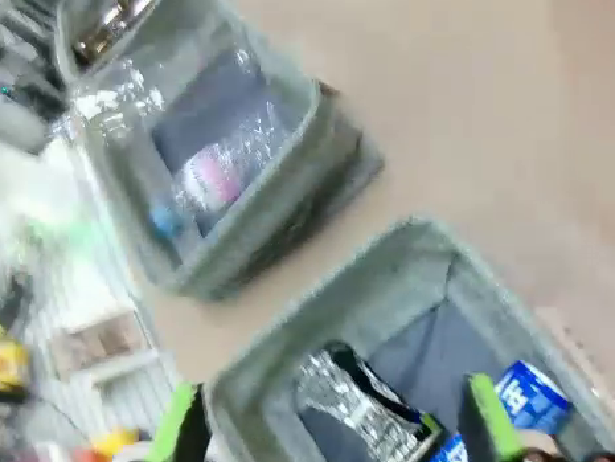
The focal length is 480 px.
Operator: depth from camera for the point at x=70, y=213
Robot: About 81.9 cm.
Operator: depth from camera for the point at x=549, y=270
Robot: About 33.4 cm.
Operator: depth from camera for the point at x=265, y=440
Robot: About 36.6 cm.
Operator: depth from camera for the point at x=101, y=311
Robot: About 72.3 cm.
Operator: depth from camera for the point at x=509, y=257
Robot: About 35.1 cm.
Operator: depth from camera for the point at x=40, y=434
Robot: About 72.2 cm.
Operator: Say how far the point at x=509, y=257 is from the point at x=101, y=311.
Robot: About 63.1 cm.
